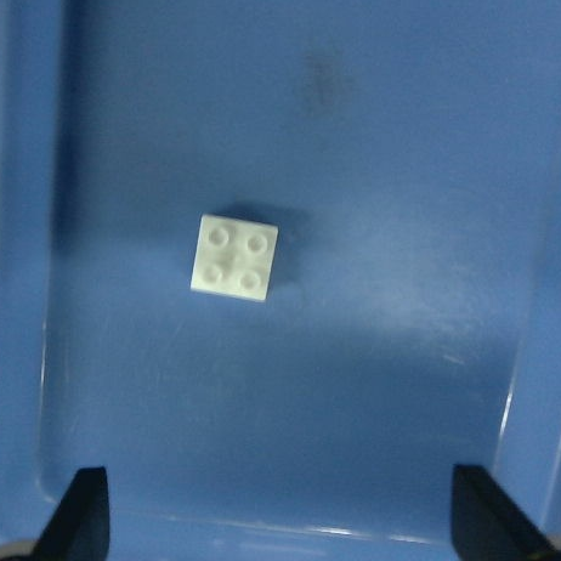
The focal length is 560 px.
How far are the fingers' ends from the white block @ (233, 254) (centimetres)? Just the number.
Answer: 10.3
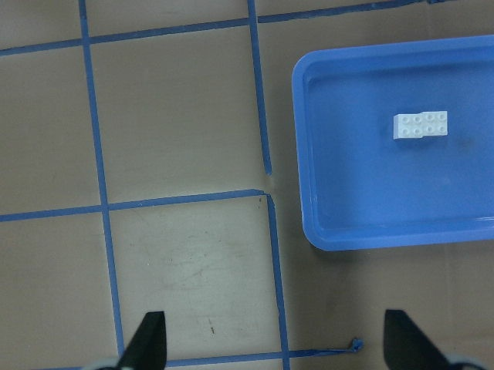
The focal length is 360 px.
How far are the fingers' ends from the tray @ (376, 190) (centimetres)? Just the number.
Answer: 38.2
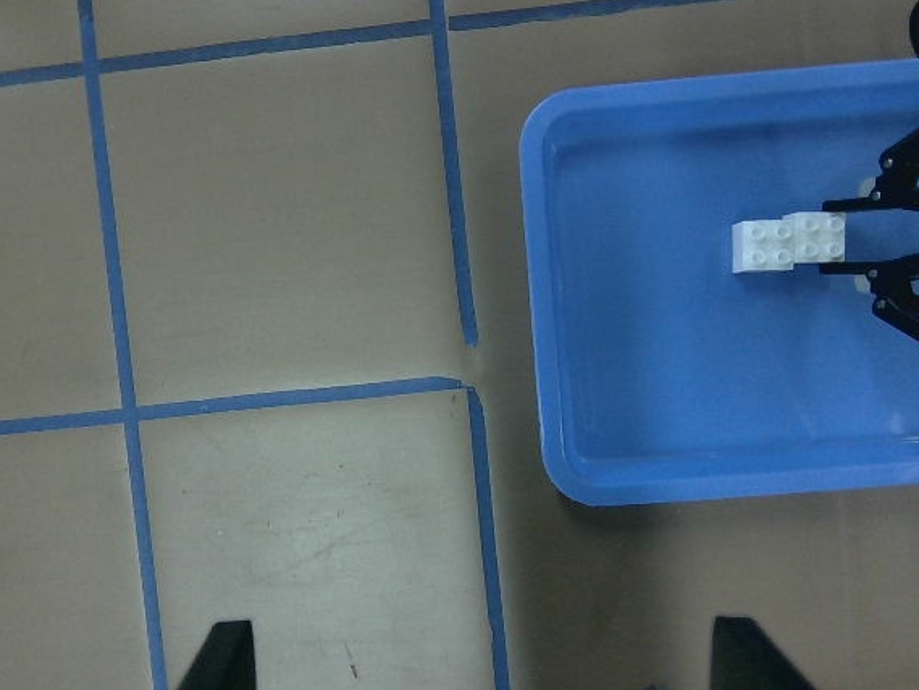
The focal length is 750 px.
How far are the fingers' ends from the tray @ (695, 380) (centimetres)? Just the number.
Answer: 38.3
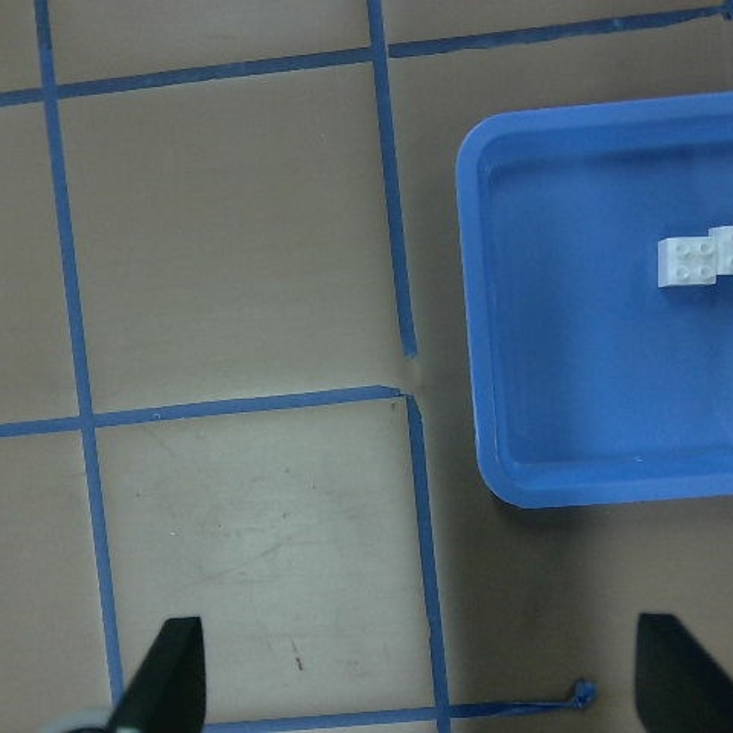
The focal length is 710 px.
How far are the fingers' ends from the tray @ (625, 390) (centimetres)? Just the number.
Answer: 38.3
